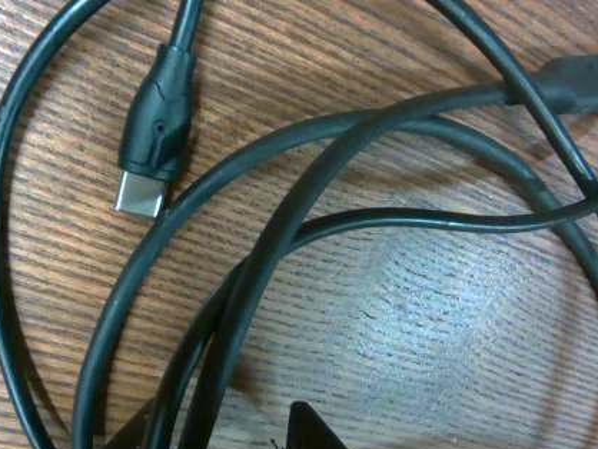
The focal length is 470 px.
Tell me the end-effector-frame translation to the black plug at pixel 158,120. Left by 1.1 centimetres, up by 5.9 centimetres, forward by 0.7 centimetres
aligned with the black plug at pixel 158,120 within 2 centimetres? No
